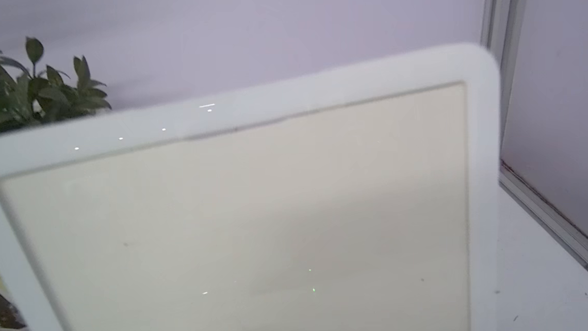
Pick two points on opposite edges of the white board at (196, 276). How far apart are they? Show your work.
Actual size ≈ 17.7 cm
Opposite edges: (1, 276), (496, 276)
Size in pixels = 496 - 1 = 495 px
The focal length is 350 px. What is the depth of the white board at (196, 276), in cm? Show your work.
Depth = focal length * actual size / size in pixels = 350 * 17.7 / 495 = 12.5 cm
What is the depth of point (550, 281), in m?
0.285
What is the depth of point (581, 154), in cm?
34.8
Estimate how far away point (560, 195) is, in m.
0.383
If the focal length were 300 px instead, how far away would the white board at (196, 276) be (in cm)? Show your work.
Depth = focal length * actual size / size in pixels = 300 * 17.7 / 495 = 10.7 cm
